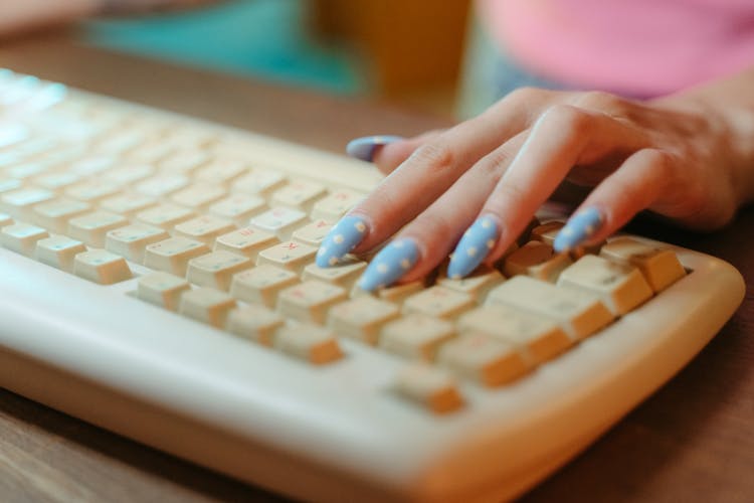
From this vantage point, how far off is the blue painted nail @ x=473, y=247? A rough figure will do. The depth is 42 cm.
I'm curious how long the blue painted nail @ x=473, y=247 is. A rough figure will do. It's about 2 cm long.
